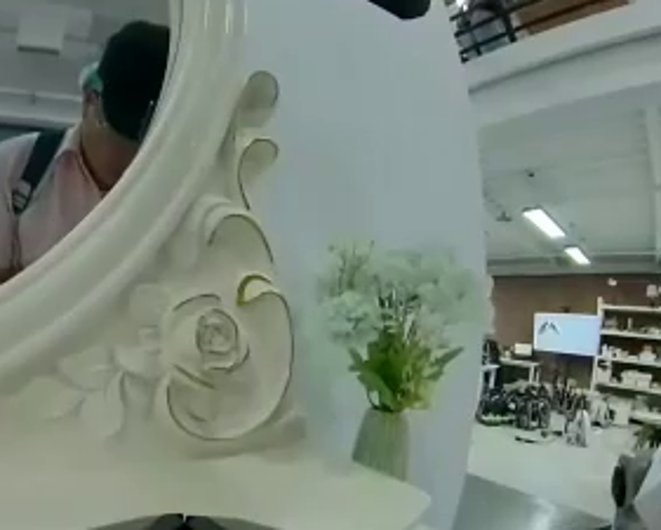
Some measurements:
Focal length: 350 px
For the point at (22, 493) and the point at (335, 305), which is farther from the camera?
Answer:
the point at (335, 305)
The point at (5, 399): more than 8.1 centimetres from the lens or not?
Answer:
yes
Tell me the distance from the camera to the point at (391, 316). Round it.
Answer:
roughly 28 centimetres
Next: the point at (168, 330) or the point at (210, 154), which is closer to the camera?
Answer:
the point at (168, 330)
